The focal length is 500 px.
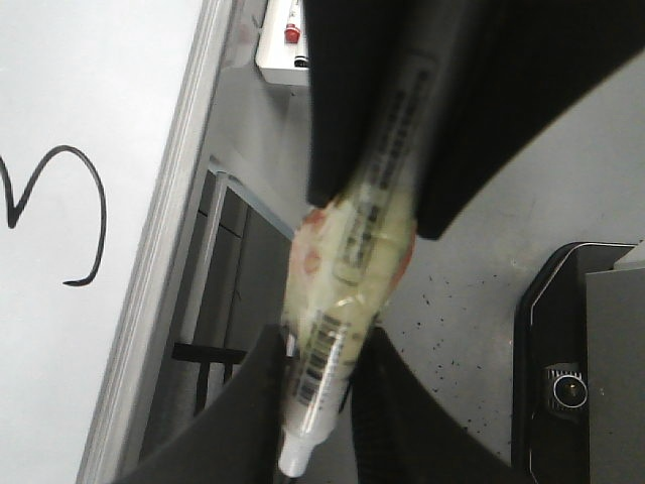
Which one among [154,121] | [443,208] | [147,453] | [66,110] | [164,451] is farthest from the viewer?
[147,453]

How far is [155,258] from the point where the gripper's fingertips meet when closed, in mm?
175

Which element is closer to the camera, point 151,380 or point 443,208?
point 443,208

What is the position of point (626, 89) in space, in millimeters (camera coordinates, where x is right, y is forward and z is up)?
(646, 1070, 282)

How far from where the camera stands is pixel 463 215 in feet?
3.523

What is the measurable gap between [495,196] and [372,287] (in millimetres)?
1043

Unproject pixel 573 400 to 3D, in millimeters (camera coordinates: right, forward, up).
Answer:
(375, 750, -267)

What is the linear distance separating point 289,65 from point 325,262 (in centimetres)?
39.2

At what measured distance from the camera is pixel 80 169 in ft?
0.809

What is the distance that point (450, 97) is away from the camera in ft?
0.255

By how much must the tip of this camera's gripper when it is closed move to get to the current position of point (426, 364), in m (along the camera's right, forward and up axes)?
(0.208, 0.885, -0.253)

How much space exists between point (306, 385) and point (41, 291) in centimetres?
17.9

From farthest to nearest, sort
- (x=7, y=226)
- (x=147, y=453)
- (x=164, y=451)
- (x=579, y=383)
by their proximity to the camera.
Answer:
(x=579, y=383)
(x=147, y=453)
(x=7, y=226)
(x=164, y=451)

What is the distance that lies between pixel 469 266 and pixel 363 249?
998 millimetres

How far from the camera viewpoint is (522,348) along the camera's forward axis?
2.968 ft

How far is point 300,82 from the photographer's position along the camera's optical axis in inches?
18.15

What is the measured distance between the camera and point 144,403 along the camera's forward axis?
27.0 centimetres

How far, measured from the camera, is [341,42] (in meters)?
0.069

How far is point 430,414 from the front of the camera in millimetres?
79

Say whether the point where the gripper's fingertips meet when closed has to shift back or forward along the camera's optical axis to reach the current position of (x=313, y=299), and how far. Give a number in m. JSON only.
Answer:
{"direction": "back", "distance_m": 0.019}

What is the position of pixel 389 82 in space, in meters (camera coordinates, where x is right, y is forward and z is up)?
(0.010, 0.078, 0.022)

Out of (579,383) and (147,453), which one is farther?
(579,383)

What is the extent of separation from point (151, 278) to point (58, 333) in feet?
0.161

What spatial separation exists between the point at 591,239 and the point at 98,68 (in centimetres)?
99.0

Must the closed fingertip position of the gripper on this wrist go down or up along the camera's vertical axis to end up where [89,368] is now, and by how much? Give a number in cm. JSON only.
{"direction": "down", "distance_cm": 3.8}

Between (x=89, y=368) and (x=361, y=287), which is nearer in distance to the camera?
(x=361, y=287)

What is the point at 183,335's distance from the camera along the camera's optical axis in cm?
36.9
